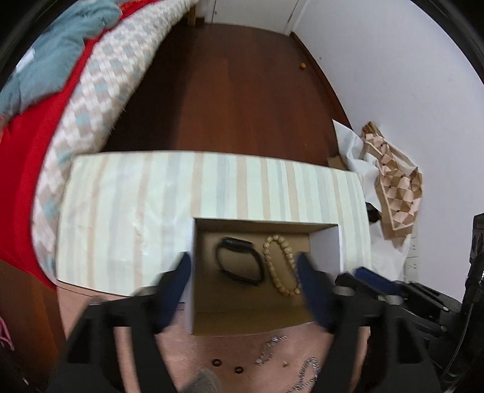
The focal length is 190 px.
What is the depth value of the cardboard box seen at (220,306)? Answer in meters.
0.222 meters.
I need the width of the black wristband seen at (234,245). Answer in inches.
2.6 inches.
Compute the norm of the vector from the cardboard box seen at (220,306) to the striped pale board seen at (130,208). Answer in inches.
7.3 inches.
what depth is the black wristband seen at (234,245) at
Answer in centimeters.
21.9 centimeters.
